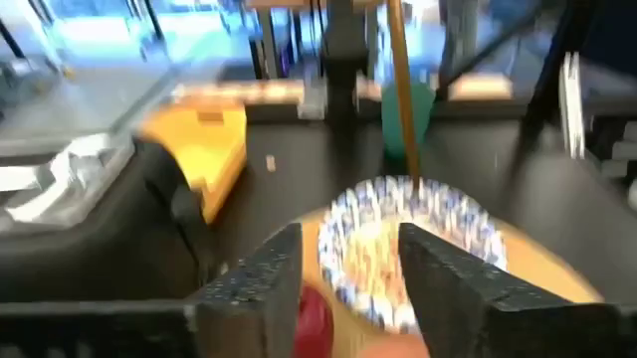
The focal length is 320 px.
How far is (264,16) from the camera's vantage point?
183.4 cm

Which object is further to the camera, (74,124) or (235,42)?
(235,42)

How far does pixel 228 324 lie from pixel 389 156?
488 mm

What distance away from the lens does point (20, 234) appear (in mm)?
172

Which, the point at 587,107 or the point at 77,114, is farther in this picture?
the point at 77,114

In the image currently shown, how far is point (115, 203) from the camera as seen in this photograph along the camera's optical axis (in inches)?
7.70

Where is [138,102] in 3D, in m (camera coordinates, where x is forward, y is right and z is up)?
(2.645, -1.510, 0.656)

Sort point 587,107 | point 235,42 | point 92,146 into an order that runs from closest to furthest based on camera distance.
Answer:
1. point 92,146
2. point 587,107
3. point 235,42

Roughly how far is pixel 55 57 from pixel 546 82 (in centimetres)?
426.2

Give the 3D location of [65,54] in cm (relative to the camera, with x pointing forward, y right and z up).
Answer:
(344.1, -276.7, 138.3)

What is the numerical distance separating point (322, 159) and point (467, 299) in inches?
17.99

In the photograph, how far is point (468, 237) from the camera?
34.5 cm

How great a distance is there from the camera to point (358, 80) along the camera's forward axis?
1.947ft

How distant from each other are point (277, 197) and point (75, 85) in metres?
3.56

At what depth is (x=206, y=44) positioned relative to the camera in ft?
11.78

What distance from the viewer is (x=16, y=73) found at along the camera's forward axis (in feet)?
9.64

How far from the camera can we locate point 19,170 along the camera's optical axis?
0.718 ft

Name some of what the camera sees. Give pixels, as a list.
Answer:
- spoon (404, 94)
